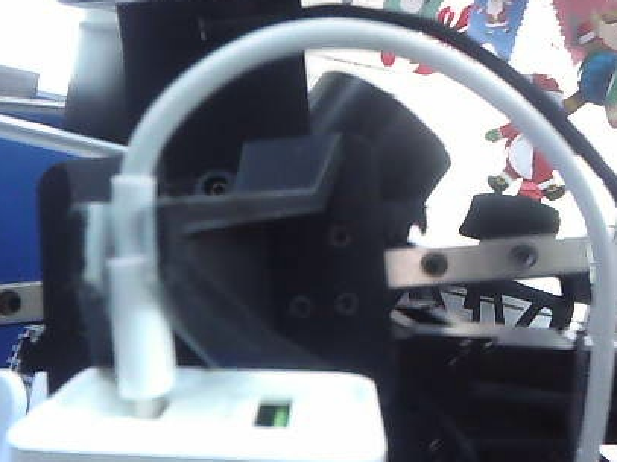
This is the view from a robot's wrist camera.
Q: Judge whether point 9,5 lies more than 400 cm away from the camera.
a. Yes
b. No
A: b
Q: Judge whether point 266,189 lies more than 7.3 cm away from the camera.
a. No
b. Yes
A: b
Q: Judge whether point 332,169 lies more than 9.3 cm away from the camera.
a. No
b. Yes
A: b
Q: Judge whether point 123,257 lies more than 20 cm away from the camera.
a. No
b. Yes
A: a
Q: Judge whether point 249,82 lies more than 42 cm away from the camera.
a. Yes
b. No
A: b
